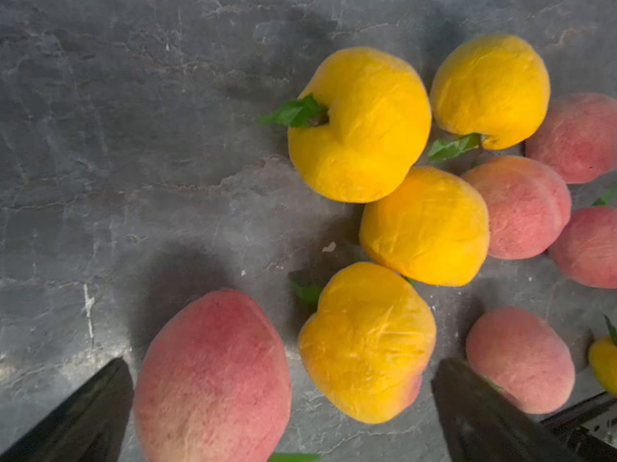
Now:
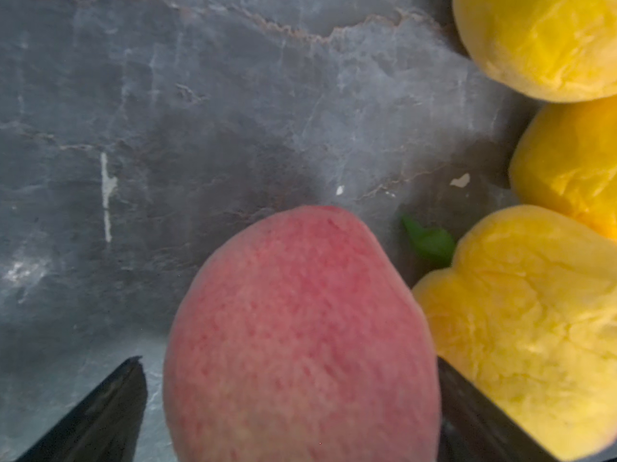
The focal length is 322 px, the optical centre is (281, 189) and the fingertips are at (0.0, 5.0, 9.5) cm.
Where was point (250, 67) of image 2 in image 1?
[172, 214]
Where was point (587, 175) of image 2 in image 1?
[385, 240]
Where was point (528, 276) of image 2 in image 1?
[347, 312]
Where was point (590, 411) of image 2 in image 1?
[384, 385]
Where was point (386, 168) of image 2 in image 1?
[273, 251]
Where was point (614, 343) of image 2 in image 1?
[387, 343]
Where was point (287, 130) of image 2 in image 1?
[201, 244]
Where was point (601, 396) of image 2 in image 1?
[387, 375]
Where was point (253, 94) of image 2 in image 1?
[176, 228]
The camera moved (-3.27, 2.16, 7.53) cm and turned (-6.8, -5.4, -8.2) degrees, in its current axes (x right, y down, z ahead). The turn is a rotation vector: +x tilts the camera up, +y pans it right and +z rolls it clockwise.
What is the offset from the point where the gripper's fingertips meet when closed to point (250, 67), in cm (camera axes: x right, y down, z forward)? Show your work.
In image 1: (172, 214)
Lens distortion: small, but non-square pixels can throw off triangulation
Depth: about 10.5 cm
Right of the camera: about -1.0 cm
Down from the camera: about -3.7 cm
Offset = (right, down, depth) - fingertips = (-1.0, -3.7, 10.5) - (0.0, 5.0, 9.5) = (-1.0, -8.7, 1.0) cm
Would closing now pinch that exact spot? no
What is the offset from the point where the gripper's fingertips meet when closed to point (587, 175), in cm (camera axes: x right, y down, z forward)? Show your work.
In image 1: (385, 240)
Lens distortion: small
With the camera's turn undone = (385, 240) rotated by (6.8, 5.4, 8.2) degrees = (412, 219)
Shift in x = 412 - 587 = -175 px
Pixels from centre = 412 - 281 = 131 px
Depth = (focal length * move right - pixels from centre * move ahead) / shift = (322 * (-3.27) - 131 * 7.53) / (-175) = (-1052.94 - 986.43) / (-175) = -2039.37 / (-175) = 11.7 cm
Right of the camera = (x - centre x) * depth / focal length = (587 - 281) * 11.7 / 322 = 11.1 cm
Down from the camera = (y - centre y) * depth / focal length = (175 - 189) * 11.7 / 322 = -0.5 cm
Offset = (right, down, depth) - fingertips = (11.1, -0.5, 11.7) - (0.0, 5.0, 9.5) = (11.1, -5.5, 2.2) cm
Would closing now pinch that exact spot? no
